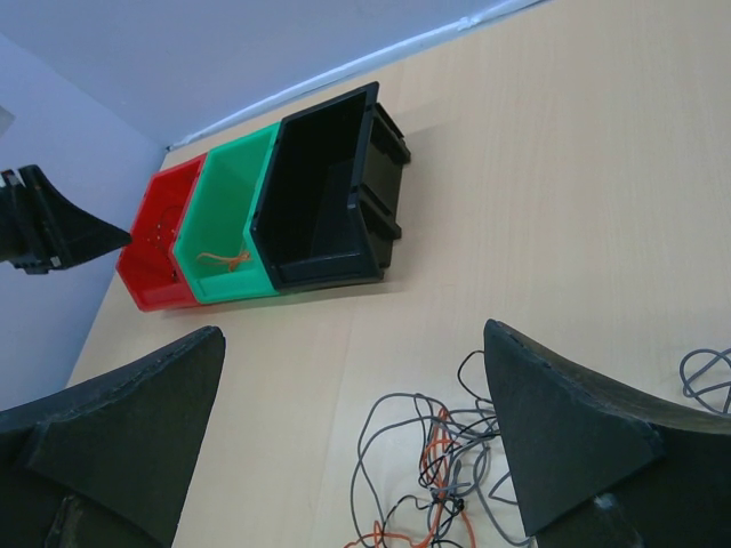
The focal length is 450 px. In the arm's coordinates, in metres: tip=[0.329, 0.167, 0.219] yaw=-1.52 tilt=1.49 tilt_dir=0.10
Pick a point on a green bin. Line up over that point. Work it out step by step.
Green bin: pixel (217, 223)
Going straight down, the gripper lands at: (531, 453)
Offset right in the picture ≈ -0.287 m
Offset up in the picture ≈ 0.284 m
Picture right, in the arm's axes = (cos(yaw), sin(yaw)) = (cos(-1.52), sin(-1.52)) = (0.051, -0.999)
Picture up, in the arm's axes = (-sin(yaw), cos(yaw)) = (0.999, 0.051)
Move = offset right × picture right + offset up × picture up = -0.287 × (0.051, -0.999) + 0.284 × (0.999, 0.051) = (0.269, 0.301) m
New position = tip + move = (0.329, 0.167) + (0.269, 0.301) = (0.598, 0.468) m
Length of the move = √(0.269² + 0.301²) = 0.404 m
Already lined up (within 0.02 m)? 0.404 ≥ 0.02, so no
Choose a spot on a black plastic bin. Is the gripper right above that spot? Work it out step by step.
Black plastic bin: pixel (326, 228)
Going straight down, the gripper lands at: (531, 453)
Offset right in the picture ≈ -0.160 m
Offset up in the picture ≈ 0.245 m
Picture right, in the arm's axes = (cos(yaw), sin(yaw)) = (cos(-1.52), sin(-1.52)) = (0.051, -0.999)
Picture up, in the arm's axes = (-sin(yaw), cos(yaw)) = (0.999, 0.051)
Move = offset right × picture right + offset up × picture up = -0.160 × (0.051, -0.999) + 0.245 × (0.999, 0.051) = (0.237, 0.172) m
New position = tip + move = (0.329, 0.167) + (0.237, 0.172) = (0.566, 0.339) m
Length of the move = √(0.237² + 0.172²) = 0.293 m
Lined up (within 0.02 m)? 0.293 ≥ 0.02, so no
